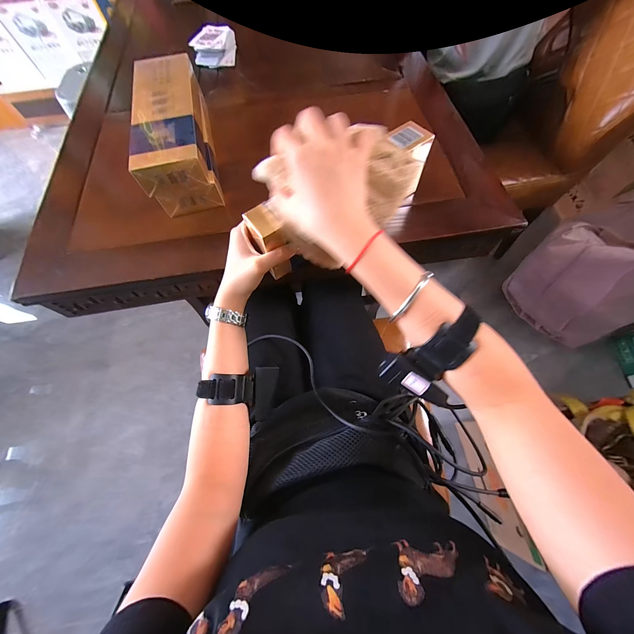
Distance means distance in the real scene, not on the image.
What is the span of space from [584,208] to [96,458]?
2.30 metres

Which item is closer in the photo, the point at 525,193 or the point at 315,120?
the point at 315,120

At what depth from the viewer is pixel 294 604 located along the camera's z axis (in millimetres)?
164

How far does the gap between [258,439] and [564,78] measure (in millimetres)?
1232

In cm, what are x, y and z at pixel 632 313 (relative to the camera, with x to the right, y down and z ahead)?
(102.9, -1.0, 86.8)

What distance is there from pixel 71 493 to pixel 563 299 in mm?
1875

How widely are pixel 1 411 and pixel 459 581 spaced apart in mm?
1653

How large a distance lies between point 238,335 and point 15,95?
7.306 feet

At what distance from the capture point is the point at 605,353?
1010 mm

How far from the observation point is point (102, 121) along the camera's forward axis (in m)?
0.51

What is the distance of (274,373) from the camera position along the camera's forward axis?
34.1 cm

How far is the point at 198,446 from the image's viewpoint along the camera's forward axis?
30.3 cm

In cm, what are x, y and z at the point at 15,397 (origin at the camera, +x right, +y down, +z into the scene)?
(-125.1, 33.2, 110.7)

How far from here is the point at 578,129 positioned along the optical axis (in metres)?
0.73

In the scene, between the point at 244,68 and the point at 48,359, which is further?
the point at 48,359

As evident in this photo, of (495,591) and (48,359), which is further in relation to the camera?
(48,359)

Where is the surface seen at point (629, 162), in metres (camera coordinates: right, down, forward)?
(1.192, -0.588, 1.016)

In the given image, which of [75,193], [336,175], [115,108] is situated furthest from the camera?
[115,108]

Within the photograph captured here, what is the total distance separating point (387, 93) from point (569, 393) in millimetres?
1204

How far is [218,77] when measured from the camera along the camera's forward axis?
0.58m

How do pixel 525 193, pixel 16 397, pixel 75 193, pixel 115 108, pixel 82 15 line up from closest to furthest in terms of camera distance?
pixel 75 193 → pixel 115 108 → pixel 525 193 → pixel 16 397 → pixel 82 15

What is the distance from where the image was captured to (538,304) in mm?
982

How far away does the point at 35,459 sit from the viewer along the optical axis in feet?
3.34
